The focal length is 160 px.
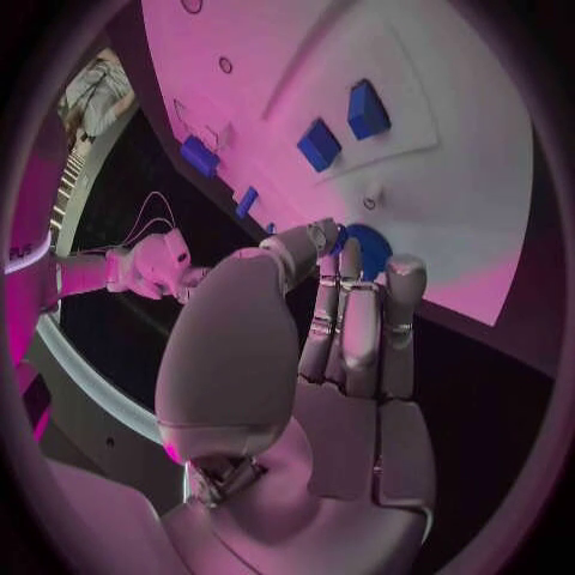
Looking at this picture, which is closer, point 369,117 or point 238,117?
point 369,117

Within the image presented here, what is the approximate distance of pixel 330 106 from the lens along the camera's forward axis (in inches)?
2.67

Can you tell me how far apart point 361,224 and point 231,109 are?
0.16 meters

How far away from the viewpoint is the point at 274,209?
0.24m

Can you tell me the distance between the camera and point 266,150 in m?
0.14

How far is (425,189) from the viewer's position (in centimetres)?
7.5

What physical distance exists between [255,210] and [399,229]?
241mm

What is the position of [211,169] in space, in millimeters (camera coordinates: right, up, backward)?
(-123, 146, -211)

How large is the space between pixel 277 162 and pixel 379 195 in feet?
0.33

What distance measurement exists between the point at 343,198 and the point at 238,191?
203 millimetres

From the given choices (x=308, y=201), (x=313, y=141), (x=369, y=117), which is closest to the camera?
(x=369, y=117)

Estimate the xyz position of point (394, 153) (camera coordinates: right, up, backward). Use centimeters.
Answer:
(5.7, 5.8, -6.7)

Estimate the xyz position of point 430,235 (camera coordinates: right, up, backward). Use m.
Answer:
(0.110, 0.033, -0.098)

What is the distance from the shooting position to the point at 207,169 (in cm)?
20.6

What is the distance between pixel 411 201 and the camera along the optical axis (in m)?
0.09

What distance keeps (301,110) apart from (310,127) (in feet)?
0.04

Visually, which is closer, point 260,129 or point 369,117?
point 369,117

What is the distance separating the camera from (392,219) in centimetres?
11.8

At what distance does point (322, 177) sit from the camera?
0.13 m

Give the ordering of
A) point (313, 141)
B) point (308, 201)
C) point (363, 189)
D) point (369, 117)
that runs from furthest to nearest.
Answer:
point (308, 201), point (363, 189), point (313, 141), point (369, 117)

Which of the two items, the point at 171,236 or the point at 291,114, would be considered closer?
the point at 291,114

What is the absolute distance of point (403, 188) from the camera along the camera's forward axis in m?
0.09
